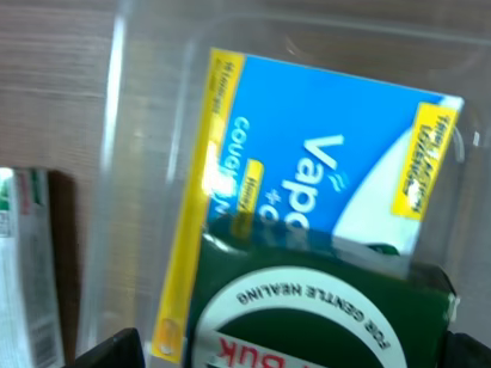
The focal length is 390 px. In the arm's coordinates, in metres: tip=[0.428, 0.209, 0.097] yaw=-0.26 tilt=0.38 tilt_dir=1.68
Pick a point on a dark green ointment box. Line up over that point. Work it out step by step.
Dark green ointment box: at (317, 331)
Spot straight below the gripper: (301, 346)
Offset right in the picture ≈ 0.003 m
Offset up in the picture ≈ 0.004 m
Picture right, in the arm's axes = (cos(yaw), sin(yaw)) = (cos(-0.26), sin(-0.26)) = (0.966, -0.257)
Picture up, in the arm's axes = (-sin(yaw), cos(yaw)) = (0.257, 0.966)
Move = offset right × picture right + offset up × picture up = 0.003 × (0.966, -0.257) + 0.004 × (0.257, 0.966) = (0.004, 0.003) m
New position = tip + move = (0.428, 0.209) + (0.004, 0.003) = (0.432, 0.212) m
Length of the move = √(0.004² + 0.003²) = 0.005 m
Lined up already (within 0.02 m)? 0.005 < 0.02, so yes
